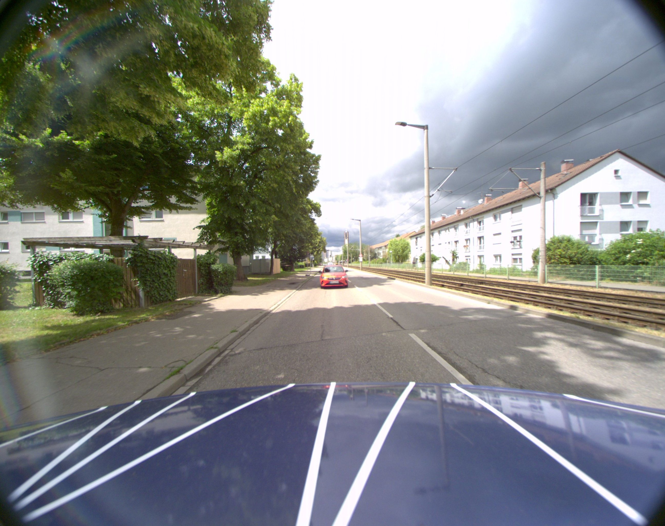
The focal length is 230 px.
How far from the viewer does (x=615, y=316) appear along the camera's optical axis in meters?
6.95

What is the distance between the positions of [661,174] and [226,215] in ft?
127

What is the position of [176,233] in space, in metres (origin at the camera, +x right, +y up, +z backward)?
(-14.16, 2.90, -20.97)

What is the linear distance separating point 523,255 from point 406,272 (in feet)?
46.3

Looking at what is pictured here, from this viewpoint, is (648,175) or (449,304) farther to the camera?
(648,175)

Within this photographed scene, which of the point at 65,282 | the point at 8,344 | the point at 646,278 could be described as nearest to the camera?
the point at 8,344

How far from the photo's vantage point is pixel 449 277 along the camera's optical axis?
22550 mm

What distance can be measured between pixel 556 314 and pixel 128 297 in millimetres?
13446

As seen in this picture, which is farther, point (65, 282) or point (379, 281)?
point (379, 281)

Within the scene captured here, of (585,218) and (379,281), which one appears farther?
(585,218)

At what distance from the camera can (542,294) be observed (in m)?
11.2

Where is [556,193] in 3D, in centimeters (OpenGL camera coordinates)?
(2130, 689, -2238)

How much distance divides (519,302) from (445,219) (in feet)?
169

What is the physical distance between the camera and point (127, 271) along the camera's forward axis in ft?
24.5

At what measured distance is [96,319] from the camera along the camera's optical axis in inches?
257

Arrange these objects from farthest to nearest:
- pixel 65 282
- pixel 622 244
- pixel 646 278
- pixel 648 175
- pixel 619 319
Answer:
pixel 648 175, pixel 622 244, pixel 646 278, pixel 619 319, pixel 65 282

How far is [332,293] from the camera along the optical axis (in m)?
12.5

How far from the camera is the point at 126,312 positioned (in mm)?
7483

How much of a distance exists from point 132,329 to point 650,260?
2192 cm

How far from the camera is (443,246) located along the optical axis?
152 feet

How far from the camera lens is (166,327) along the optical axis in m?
6.11

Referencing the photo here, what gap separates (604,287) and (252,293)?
18.3m

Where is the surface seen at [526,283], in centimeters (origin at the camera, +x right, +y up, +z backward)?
(1285, -118, -1555)
